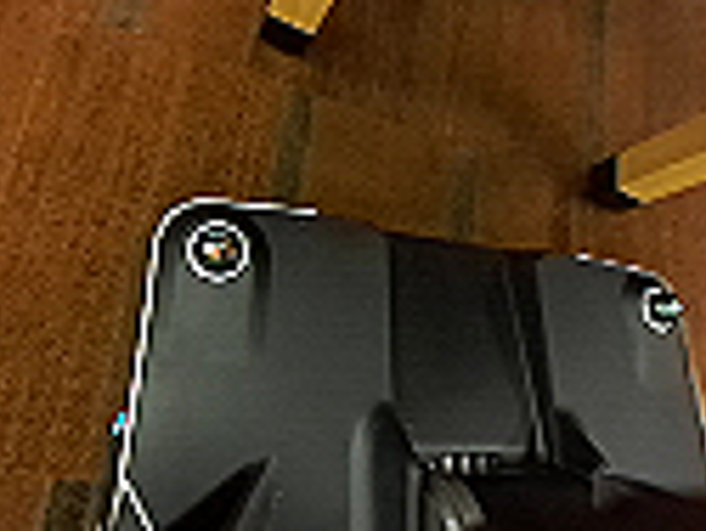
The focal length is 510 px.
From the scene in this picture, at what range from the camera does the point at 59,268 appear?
67.6 cm

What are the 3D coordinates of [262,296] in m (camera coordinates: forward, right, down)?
(0.465, -0.082, 0.028)

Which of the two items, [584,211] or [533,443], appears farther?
[584,211]

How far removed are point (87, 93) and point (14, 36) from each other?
0.121 metres

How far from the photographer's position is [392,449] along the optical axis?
0.441m

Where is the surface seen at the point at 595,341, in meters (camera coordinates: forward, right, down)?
(0.586, 0.277, 0.087)

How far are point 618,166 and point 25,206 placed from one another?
1018 millimetres

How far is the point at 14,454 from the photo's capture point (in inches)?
24.36

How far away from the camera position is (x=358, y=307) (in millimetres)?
493

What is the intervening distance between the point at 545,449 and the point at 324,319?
278mm

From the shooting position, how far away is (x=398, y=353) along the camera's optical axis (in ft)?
1.728

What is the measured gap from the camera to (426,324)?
1.817 ft

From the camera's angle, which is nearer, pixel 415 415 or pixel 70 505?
pixel 415 415

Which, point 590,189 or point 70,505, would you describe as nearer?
point 70,505

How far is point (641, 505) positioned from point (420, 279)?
42.2 cm

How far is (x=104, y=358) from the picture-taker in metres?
0.678

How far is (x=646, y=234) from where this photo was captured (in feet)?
3.617
